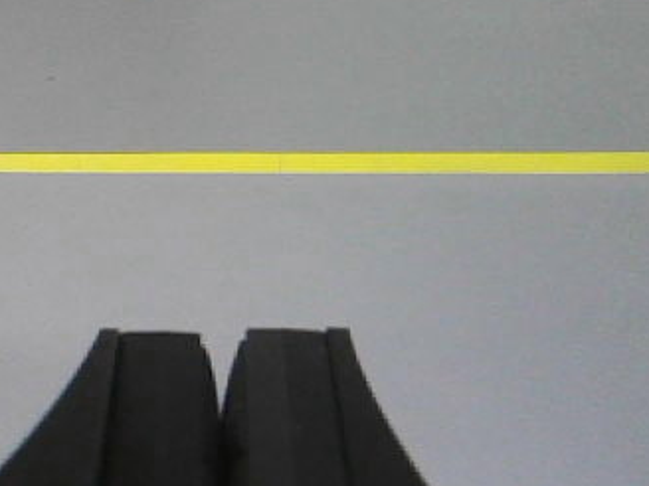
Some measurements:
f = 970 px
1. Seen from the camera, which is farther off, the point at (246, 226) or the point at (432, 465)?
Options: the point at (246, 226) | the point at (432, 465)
the point at (246, 226)
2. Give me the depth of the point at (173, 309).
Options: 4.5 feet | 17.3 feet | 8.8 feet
4.5 feet
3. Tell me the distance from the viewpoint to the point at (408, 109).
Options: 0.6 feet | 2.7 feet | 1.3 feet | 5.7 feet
5.7 feet
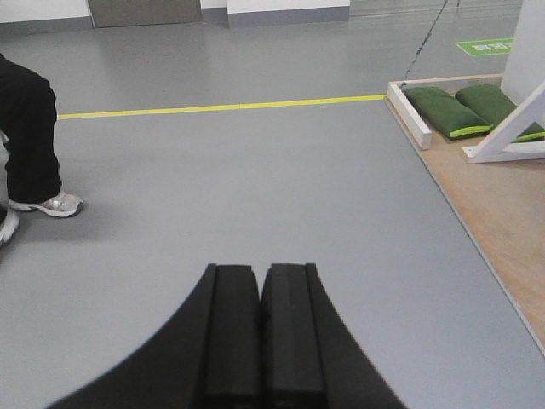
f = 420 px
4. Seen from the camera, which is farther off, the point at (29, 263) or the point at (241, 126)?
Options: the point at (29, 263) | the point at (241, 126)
the point at (241, 126)
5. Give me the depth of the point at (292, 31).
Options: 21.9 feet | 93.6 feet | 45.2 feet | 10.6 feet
10.6 feet
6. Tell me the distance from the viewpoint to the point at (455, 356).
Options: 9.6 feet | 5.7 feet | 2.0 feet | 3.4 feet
3.4 feet
